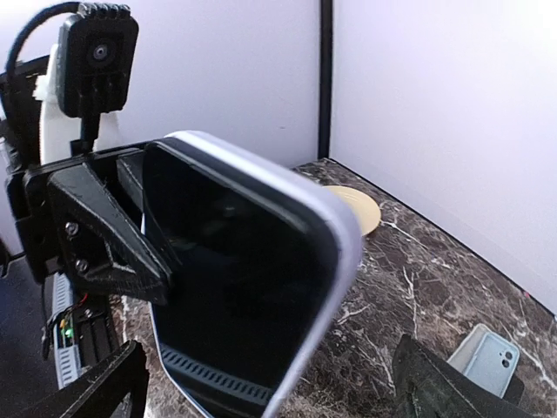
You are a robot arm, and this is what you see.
Q1. Tell me if pixel (x=74, y=45) is nearer to the camera than 4 cm. Write 1 for yes and 0 for no.
A1. 0

Q2. What's the camera depth reading for pixel (x=111, y=279)?
A2. 12.1 cm

Q3. What's the distance to pixel (x=379, y=281) from the camera position?
A3. 52.1 cm

Q4. How far is pixel (x=386, y=358) from where the picture was taken?
A4. 39.6 cm

Q5. Could you estimate how far pixel (x=47, y=125) is from the camera?
A5. 12.3 cm

Q6. Based on this photo, what's the distance between pixel (x=111, y=279) and pixel (x=74, y=45)?
A6. 10.6 cm

Q7. Using depth, how far is pixel (x=386, y=358) from pixel (x=176, y=336)?
A7. 39.8 cm

